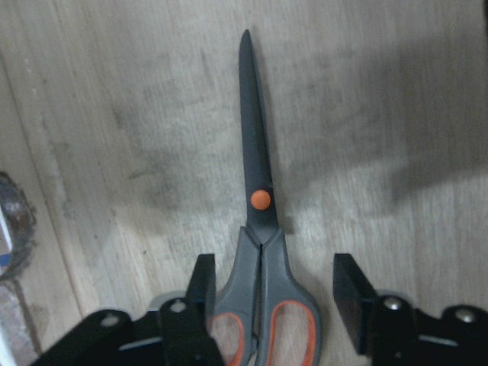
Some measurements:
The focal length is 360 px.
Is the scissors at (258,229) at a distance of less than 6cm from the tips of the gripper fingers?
Yes
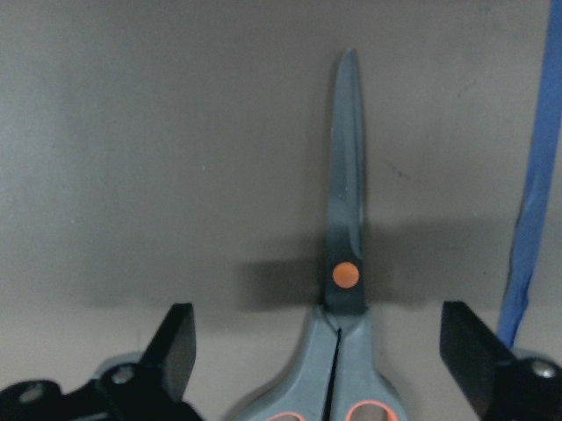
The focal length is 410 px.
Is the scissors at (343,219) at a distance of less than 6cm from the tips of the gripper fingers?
Yes
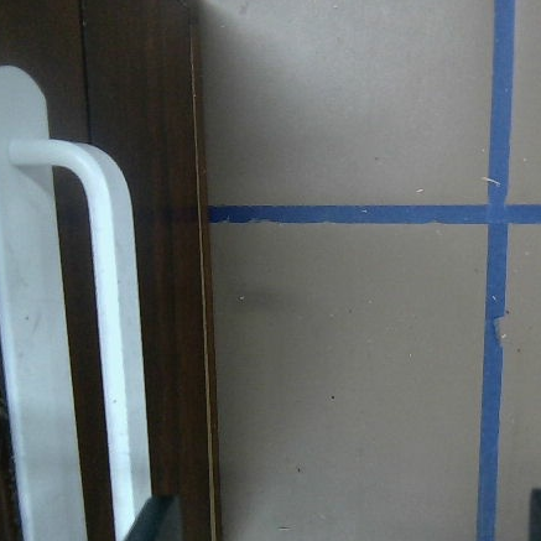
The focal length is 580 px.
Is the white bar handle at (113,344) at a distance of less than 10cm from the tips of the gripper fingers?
Yes
